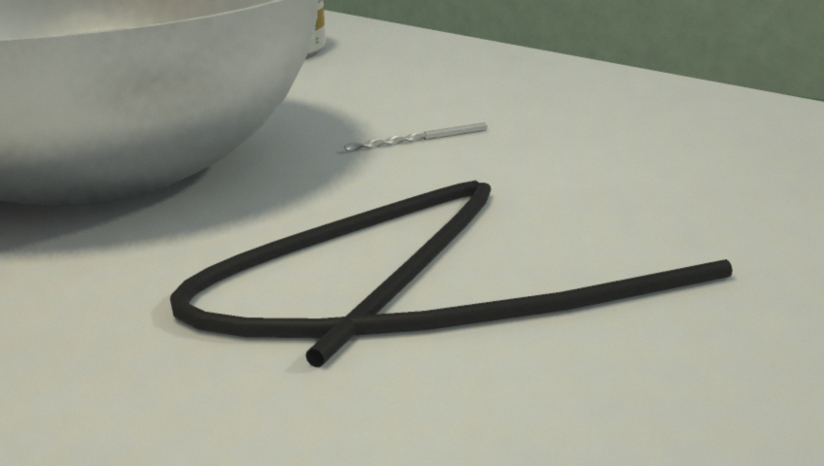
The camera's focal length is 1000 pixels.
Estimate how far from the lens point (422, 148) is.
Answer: I'd say 40.4cm.
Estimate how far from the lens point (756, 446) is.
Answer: I'd say 20.5cm.
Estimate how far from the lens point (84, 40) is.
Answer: I'd say 28.8cm.
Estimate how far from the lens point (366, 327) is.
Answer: I'd say 25.3cm.
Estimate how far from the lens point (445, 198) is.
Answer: I'd say 34.1cm.
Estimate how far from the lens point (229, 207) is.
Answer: I'd say 34.9cm.
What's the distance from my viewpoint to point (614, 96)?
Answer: 46.8cm, roughly.
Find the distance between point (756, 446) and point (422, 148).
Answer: The distance is about 22.5cm.
